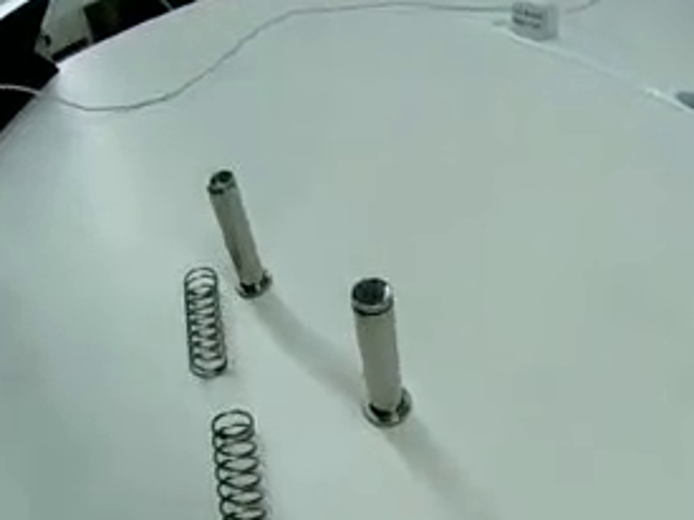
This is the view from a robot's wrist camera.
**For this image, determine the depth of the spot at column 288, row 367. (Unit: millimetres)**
Depth: 201 mm.

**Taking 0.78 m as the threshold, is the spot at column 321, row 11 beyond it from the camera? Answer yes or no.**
No

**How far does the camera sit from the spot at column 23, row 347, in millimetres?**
Roughly 236 mm.

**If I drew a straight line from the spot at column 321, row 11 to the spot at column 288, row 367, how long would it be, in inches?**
approx 19.4 in

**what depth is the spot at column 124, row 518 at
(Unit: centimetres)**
Approximately 16.3 cm.

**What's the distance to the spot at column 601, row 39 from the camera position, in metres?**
It's roughly 0.457 m from the lens.

